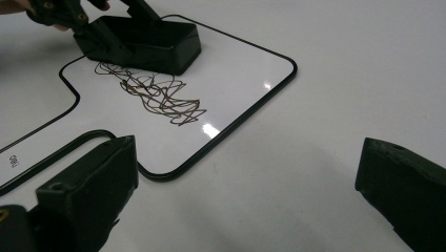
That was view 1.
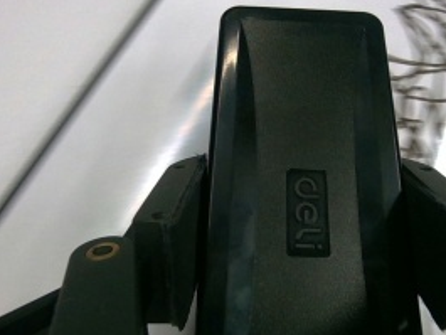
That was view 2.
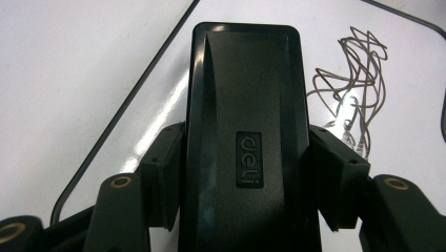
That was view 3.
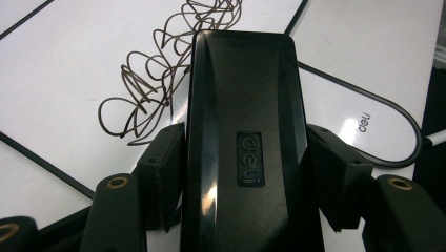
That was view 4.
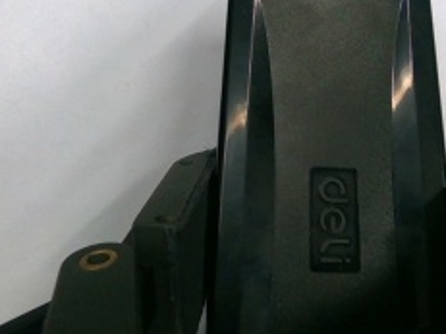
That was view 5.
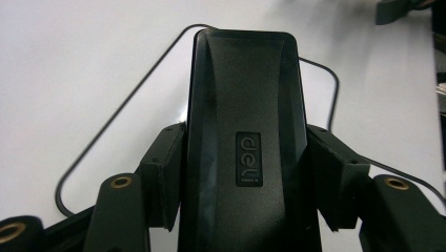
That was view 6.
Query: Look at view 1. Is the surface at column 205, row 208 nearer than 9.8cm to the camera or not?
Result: No.
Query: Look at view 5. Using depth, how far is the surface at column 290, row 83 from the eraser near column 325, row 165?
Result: 1.8cm.
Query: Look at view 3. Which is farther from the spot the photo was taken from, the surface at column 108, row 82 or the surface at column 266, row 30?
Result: The surface at column 108, row 82.
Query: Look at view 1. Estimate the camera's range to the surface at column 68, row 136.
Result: 18.1cm.
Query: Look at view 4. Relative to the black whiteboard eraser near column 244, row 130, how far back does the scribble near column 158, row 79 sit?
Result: 5.4cm.
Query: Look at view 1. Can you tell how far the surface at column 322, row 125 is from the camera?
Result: 16.6cm.
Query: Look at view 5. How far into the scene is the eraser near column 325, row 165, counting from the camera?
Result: 7.9cm.
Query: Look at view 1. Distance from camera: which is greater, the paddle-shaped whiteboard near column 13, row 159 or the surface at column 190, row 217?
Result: The paddle-shaped whiteboard near column 13, row 159.
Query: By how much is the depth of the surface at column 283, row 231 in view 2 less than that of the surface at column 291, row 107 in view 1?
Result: 10.3cm.
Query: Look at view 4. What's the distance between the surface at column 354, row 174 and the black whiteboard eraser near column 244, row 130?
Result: 3.6cm.
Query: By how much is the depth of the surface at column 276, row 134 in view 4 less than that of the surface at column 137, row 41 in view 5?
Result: 6.0cm.
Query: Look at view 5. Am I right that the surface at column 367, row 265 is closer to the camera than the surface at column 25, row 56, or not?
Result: Yes.
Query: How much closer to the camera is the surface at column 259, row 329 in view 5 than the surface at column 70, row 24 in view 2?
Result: 8.0cm.
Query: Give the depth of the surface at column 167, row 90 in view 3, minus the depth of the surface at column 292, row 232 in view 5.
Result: 4.9cm.
